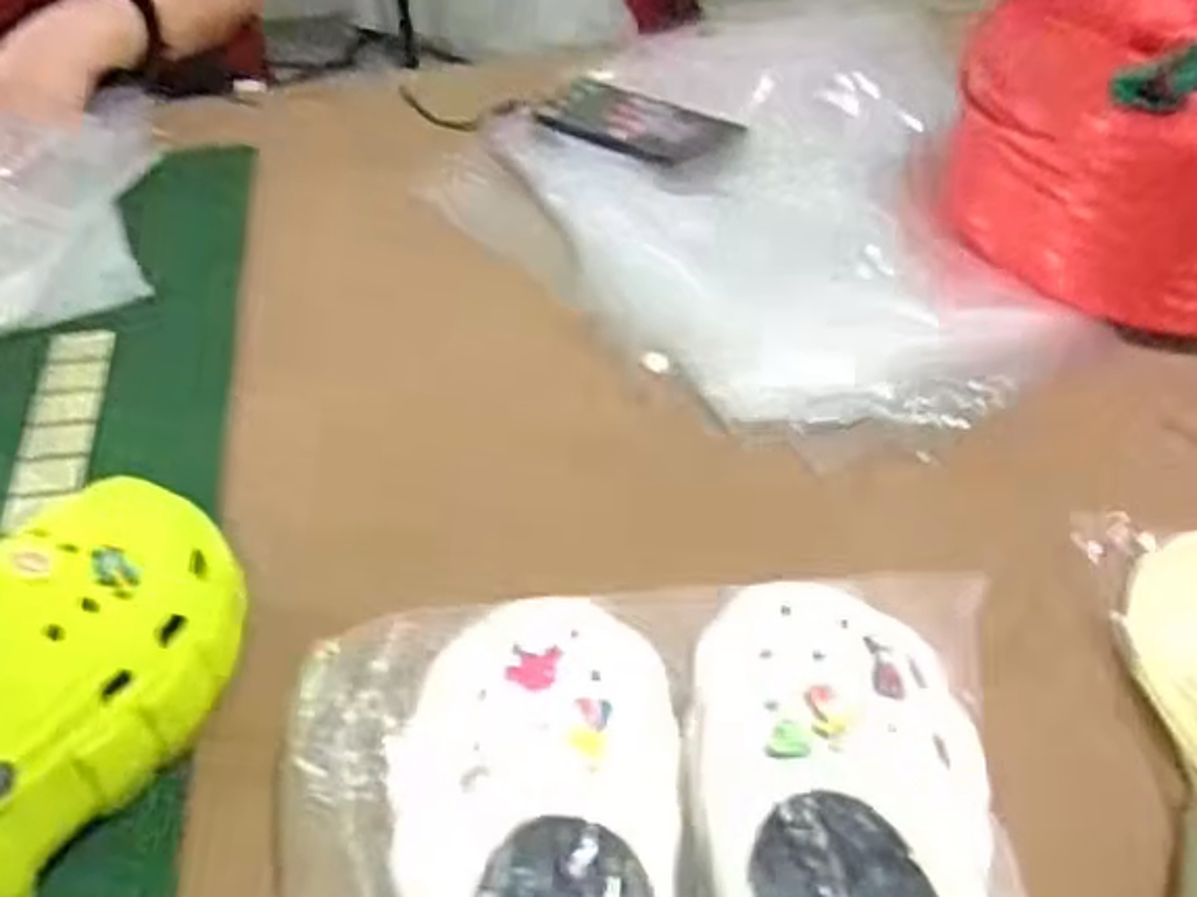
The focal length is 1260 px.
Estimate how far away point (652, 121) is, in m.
0.924
